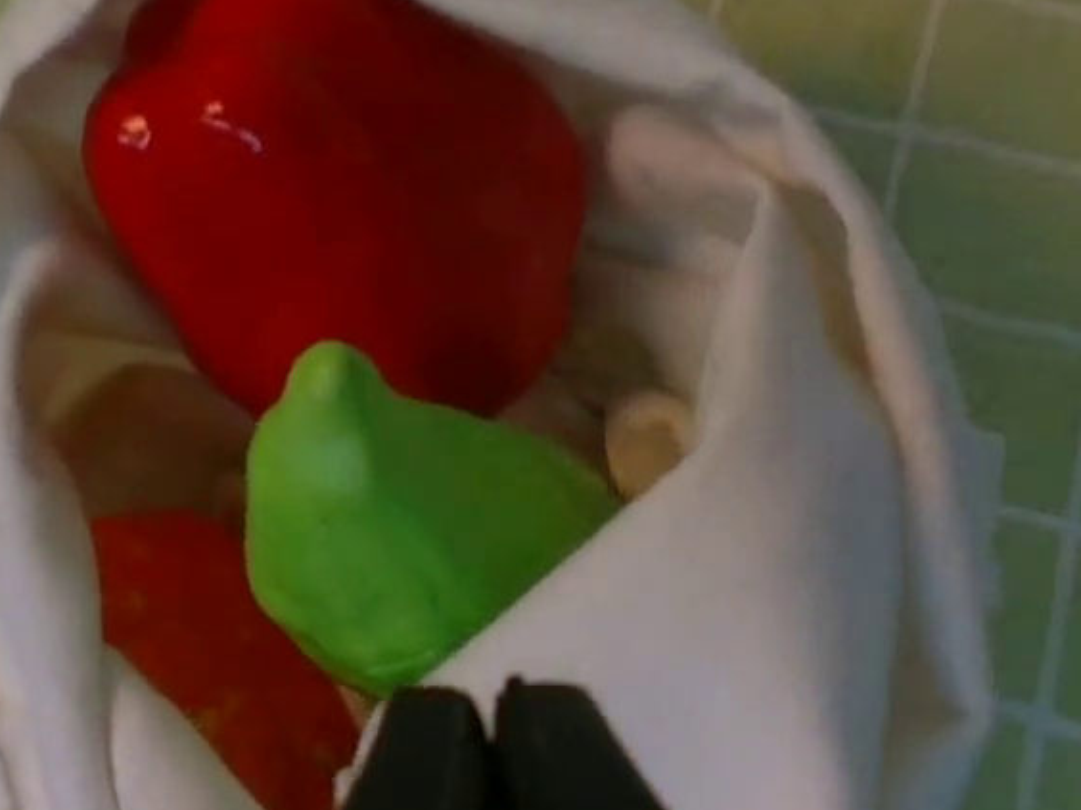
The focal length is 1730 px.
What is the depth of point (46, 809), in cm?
24.4
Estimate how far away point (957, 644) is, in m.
0.228
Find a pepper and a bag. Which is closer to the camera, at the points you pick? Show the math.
Pepper: pixel (338, 177), depth ≈ 27.2 cm
Bag: pixel (763, 613), depth ≈ 20.8 cm
Depths: 20.8 < 27.2
Closer to the camera: bag
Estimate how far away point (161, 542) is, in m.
0.296
